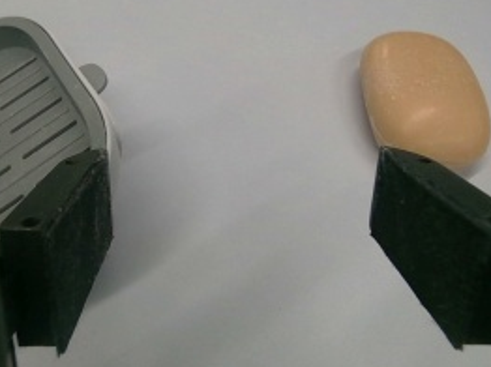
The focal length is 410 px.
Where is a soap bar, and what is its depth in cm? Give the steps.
Location: (420, 83)
Edges: (364, 100), (484, 100)
Apparent span = 484 - 364 = 120 px
True span ≈ 5.6 cm
Depth = focal length * true span / apparent span = 410 * 5.6 / 120 = 19.1 cm
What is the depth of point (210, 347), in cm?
15.1
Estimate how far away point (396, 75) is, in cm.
20.4
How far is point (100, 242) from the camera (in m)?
0.091
